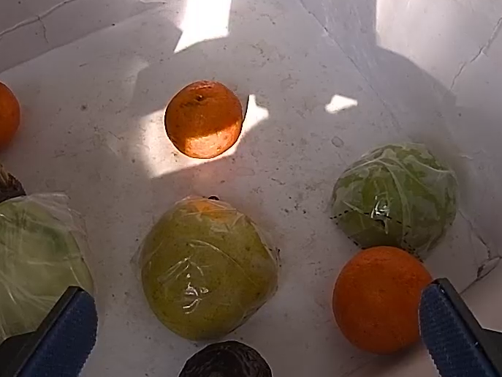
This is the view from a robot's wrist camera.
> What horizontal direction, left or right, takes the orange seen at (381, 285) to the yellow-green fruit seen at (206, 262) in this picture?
left
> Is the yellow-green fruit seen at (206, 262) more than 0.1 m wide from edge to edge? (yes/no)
No.
